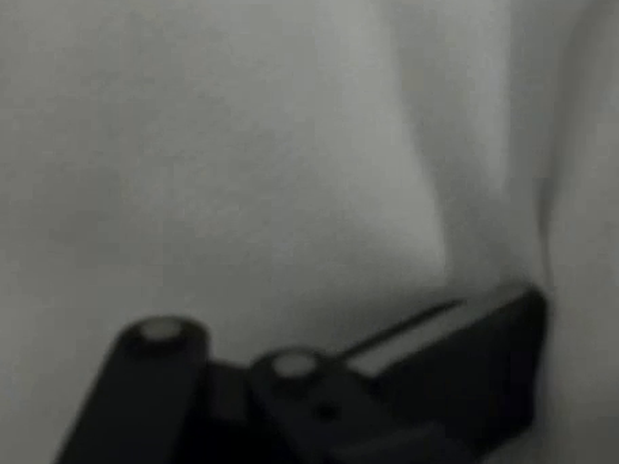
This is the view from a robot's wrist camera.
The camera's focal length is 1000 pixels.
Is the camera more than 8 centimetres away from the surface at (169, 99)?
Yes.
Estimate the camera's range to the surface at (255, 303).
About 15.7 centimetres.
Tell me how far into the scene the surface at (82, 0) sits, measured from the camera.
About 14.8 centimetres.
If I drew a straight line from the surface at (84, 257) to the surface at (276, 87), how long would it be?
About 4.1 centimetres.
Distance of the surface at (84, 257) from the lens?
About 15.8 centimetres.
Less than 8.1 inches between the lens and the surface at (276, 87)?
Yes.
